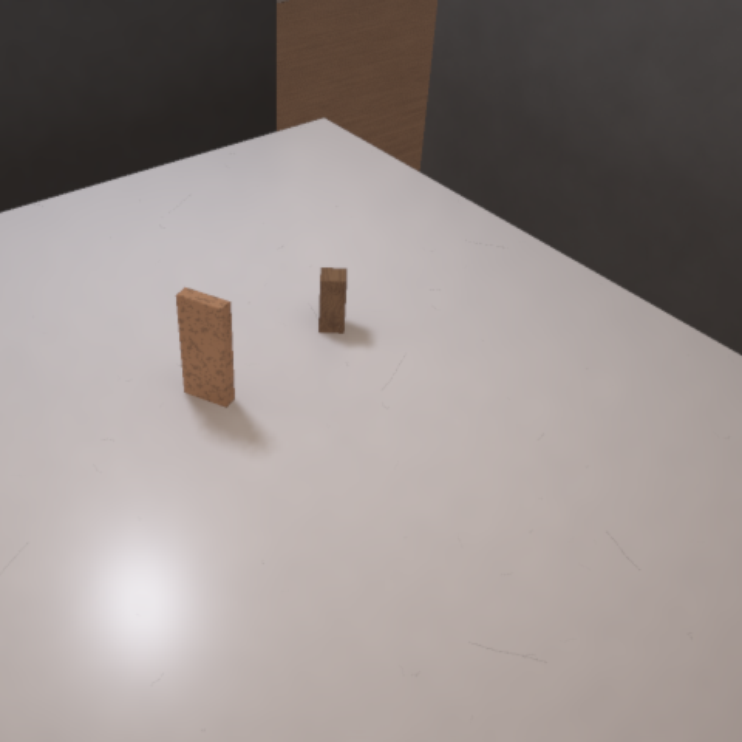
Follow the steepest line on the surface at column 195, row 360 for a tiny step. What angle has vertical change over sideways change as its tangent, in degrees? 90
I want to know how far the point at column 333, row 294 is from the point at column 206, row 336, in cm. 15.2
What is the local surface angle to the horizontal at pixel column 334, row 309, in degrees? 90
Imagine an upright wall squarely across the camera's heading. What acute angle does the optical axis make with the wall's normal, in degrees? 39
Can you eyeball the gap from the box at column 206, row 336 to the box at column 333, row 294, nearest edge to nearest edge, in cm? 12.4
